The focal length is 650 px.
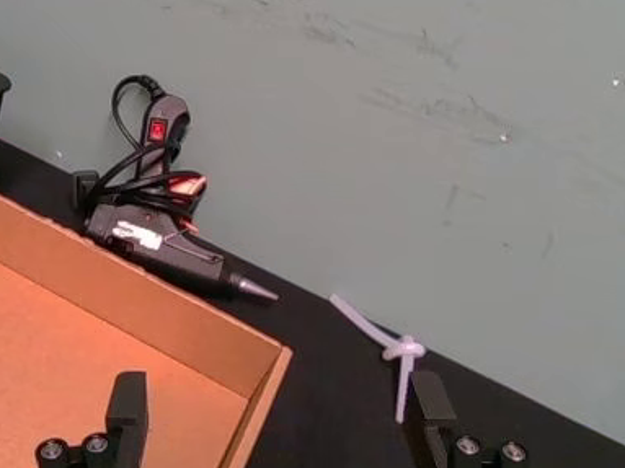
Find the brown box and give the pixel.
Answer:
[119, 286]

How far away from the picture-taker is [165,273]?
385 millimetres

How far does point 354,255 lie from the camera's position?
424 millimetres

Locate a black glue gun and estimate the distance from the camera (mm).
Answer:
(157,229), 380 mm

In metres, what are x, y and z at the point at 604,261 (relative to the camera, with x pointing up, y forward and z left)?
(-0.016, 0.389, -0.169)

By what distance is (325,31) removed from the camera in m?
0.367

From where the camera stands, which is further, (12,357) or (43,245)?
(43,245)

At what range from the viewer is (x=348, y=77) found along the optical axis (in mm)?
376

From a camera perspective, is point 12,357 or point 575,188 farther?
point 575,188

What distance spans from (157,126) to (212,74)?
4.8 cm

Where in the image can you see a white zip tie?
(392, 349)

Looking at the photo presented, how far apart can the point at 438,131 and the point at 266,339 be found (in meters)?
0.158

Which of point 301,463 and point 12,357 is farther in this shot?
point 301,463

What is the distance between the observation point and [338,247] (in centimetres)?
42.4

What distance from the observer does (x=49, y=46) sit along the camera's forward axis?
0.413 meters

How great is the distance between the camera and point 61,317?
32.8 cm

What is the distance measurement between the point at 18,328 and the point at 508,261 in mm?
281

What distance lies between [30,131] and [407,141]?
10.50 inches

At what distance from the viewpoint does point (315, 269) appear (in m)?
0.436

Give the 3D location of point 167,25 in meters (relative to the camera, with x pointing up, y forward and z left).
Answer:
(0.130, 0.388, 0.090)
